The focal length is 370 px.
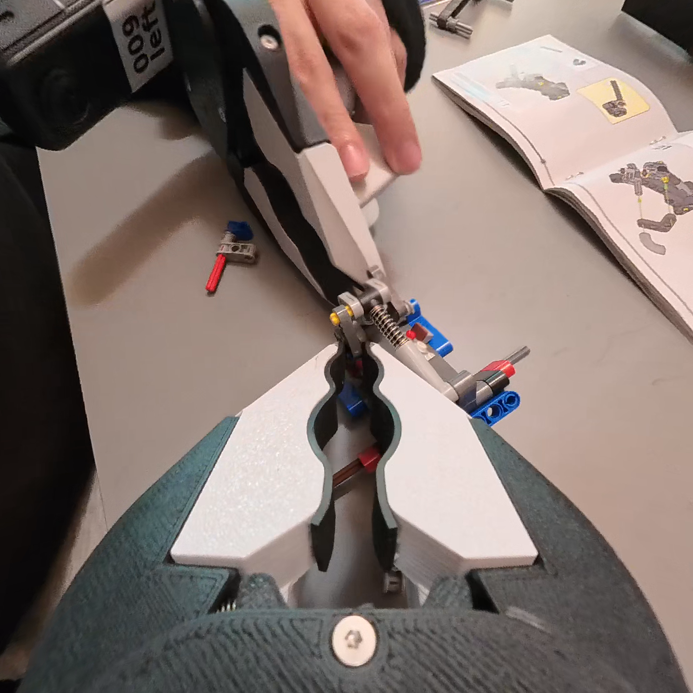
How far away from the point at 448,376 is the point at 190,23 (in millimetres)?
175

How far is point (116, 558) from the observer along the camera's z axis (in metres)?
0.061

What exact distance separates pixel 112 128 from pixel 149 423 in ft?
0.765

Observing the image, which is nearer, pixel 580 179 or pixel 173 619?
pixel 173 619

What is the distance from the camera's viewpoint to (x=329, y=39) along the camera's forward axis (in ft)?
0.539

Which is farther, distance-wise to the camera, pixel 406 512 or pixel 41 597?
pixel 41 597

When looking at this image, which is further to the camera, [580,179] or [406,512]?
[580,179]

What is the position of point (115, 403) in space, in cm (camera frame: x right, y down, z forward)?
(-11.5, 3.0, 18.7)

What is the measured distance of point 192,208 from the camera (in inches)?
9.74

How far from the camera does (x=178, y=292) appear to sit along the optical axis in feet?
0.712

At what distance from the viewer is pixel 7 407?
18.6 centimetres

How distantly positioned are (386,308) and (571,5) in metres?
0.358

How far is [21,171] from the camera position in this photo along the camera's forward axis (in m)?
0.285

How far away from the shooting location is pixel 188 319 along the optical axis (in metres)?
0.208

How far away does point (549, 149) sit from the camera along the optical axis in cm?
24.0

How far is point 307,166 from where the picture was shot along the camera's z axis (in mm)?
150

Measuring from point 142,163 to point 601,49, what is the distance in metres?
0.344

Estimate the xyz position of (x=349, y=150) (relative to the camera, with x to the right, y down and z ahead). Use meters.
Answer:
(0.002, -0.077, 0.160)

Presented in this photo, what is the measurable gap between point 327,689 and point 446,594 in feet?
0.072

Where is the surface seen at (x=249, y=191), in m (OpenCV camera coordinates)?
(-0.054, -0.084, 0.218)

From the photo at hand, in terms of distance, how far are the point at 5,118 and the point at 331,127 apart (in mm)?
130
